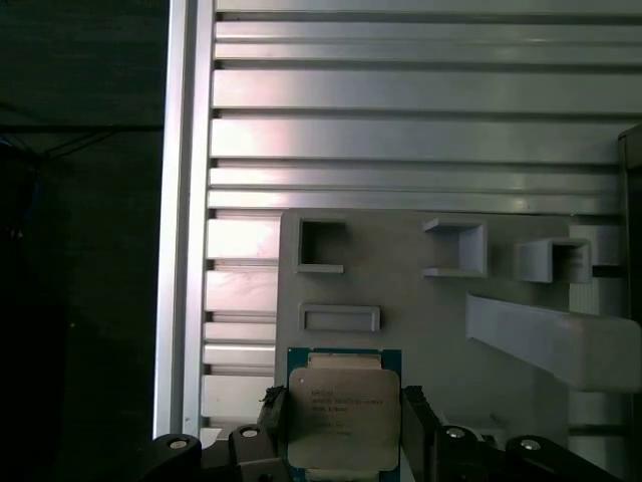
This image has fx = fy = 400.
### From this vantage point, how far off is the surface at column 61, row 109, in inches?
About 46.7 in.

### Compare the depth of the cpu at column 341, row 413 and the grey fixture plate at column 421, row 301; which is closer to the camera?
The cpu.

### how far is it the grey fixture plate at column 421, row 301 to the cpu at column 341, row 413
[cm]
About 16.2 cm.

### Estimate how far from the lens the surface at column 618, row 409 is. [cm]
About 29.5 cm.

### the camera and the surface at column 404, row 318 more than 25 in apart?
No.

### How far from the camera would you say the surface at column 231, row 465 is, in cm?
About 9.9 cm.

